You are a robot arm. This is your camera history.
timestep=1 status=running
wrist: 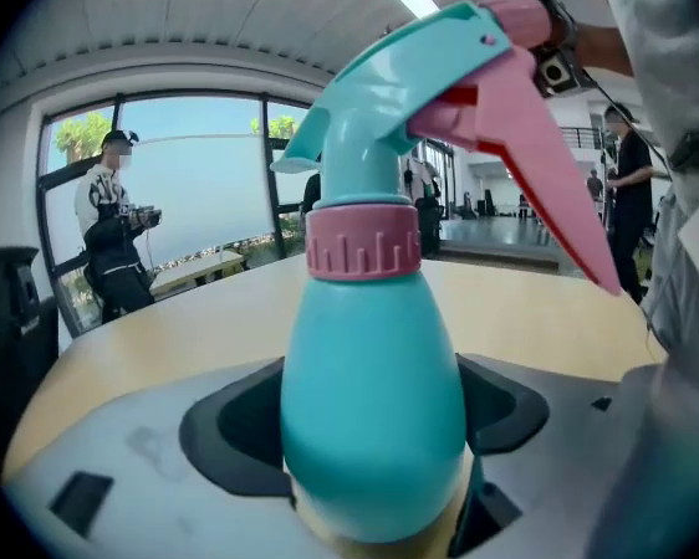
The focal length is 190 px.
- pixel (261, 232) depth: 237 centimeters
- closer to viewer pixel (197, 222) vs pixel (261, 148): pixel (197, 222)
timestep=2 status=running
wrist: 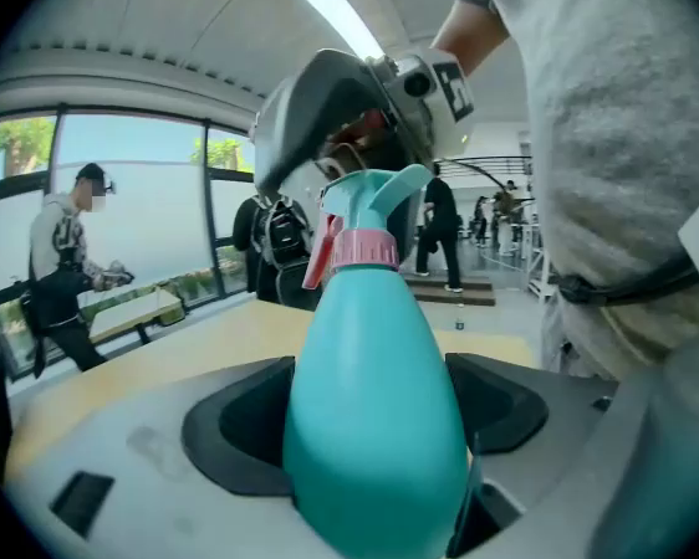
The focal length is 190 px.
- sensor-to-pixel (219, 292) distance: 228 centimeters
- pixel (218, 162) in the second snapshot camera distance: 202 centimeters
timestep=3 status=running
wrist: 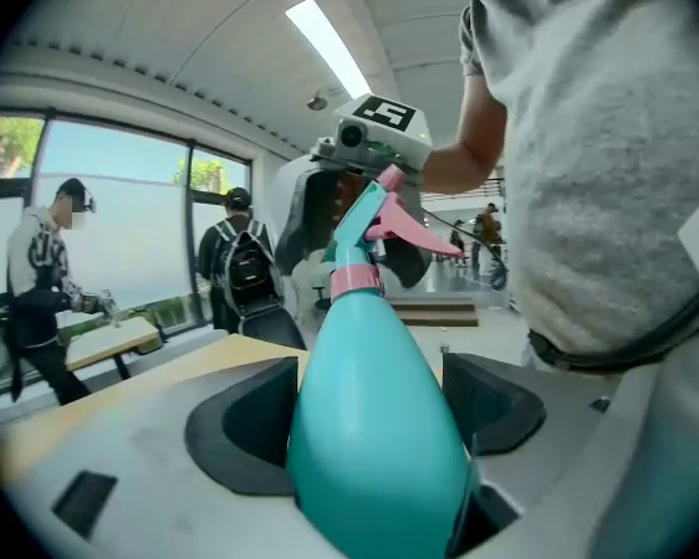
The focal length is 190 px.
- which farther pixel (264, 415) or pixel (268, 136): pixel (268, 136)
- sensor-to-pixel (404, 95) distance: 172 centimeters
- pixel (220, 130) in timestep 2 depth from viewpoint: 192 centimeters
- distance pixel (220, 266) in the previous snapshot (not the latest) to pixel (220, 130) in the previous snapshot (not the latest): 189 centimeters
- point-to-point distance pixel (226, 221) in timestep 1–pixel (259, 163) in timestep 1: 88 centimeters
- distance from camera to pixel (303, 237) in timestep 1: 275 centimeters
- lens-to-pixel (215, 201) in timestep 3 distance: 224 centimeters
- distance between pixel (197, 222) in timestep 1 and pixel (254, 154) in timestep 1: 112 centimeters
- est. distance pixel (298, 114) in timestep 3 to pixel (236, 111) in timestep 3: 85 centimeters
